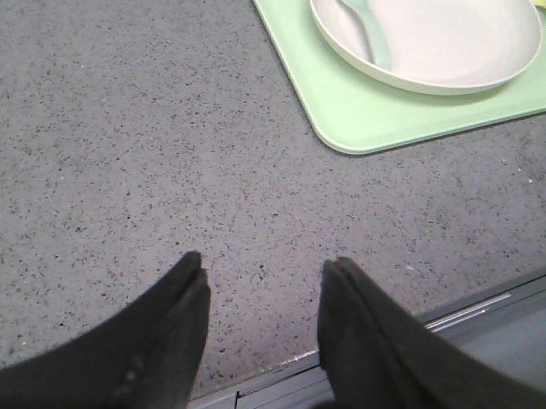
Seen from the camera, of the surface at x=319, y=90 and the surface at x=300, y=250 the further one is the surface at x=319, y=90.
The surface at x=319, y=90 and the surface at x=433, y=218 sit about 15cm from each other.
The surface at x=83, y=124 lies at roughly 35cm from the camera.
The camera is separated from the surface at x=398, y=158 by 36cm.
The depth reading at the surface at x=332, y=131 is 36cm.
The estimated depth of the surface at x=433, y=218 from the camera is 33cm.
